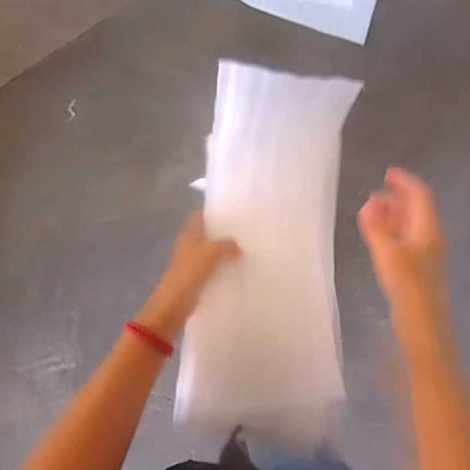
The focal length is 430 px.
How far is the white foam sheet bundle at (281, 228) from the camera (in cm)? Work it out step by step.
Opposite edges: (283, 72), (258, 428)
True size ≈ 35.7 cm
Size in pixels = √((283 - 258)² + (428 - 72)²) = 357 px
Depth = focal length · true size / size in pixels = 430 · 35.7 / 357 = 43.0 cm
